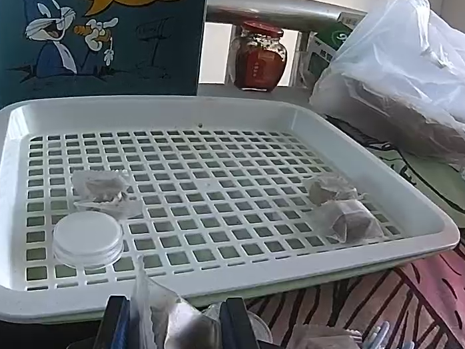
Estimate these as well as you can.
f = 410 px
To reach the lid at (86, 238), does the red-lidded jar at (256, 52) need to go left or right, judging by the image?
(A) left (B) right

(A) left

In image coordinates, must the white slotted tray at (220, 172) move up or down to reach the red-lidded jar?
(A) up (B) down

(A) up

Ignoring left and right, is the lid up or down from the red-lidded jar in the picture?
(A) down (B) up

(A) down

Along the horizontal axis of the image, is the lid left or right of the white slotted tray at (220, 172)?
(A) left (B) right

(A) left

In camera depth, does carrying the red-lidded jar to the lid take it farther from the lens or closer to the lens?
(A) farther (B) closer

(B) closer

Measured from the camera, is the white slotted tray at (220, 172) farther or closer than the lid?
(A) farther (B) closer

(A) farther

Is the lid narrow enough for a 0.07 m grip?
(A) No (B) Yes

(B) Yes

